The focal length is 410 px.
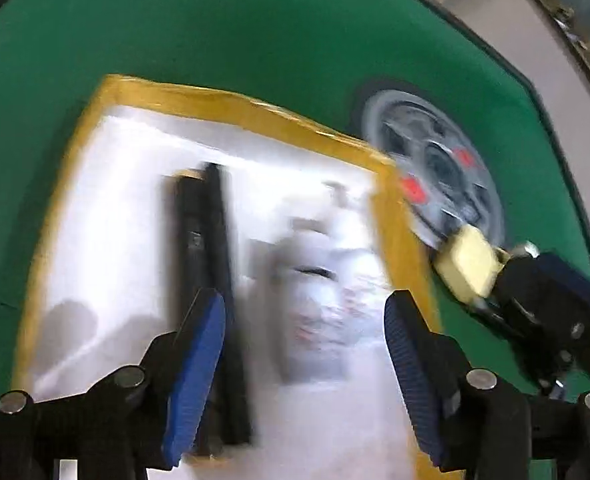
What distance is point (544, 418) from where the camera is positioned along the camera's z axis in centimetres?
6.9

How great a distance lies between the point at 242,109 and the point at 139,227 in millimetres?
84

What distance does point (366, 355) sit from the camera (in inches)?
8.58

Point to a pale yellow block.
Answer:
(471, 266)

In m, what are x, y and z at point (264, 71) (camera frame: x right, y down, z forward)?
(-0.023, -0.125, 0.288)

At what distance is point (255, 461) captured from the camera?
0.551 ft

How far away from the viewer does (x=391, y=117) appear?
0.353 metres

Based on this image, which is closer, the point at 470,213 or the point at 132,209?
the point at 132,209

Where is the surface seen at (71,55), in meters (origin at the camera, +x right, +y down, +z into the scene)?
(-0.134, -0.105, 0.200)

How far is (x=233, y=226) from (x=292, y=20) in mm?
236

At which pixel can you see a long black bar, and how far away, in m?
(204, 259), 0.186 m

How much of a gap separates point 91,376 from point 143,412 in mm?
84

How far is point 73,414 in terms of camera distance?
7.0cm

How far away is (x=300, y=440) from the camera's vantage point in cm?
18.3

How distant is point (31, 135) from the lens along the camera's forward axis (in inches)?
6.74

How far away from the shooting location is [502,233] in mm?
389

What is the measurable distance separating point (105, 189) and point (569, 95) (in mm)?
1654

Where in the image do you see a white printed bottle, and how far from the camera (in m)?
[318, 306], 0.188 m

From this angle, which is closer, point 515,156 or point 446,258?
point 446,258
